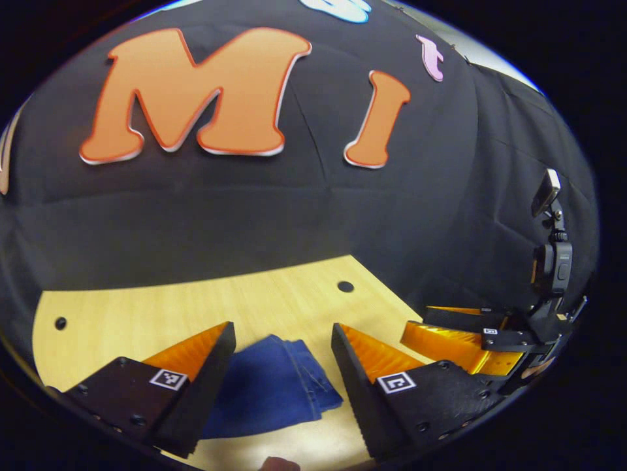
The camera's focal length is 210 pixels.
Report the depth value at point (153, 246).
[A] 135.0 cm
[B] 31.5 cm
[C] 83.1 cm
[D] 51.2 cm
B
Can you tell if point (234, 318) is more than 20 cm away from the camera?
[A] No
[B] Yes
B
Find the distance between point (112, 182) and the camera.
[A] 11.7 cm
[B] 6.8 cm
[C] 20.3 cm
C
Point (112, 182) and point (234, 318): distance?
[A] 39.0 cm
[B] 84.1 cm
A
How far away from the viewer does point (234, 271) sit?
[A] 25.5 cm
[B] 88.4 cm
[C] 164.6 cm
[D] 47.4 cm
D
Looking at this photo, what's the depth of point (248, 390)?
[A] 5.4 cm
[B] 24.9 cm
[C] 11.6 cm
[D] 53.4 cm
B
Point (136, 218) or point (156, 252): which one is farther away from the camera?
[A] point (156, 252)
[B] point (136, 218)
A
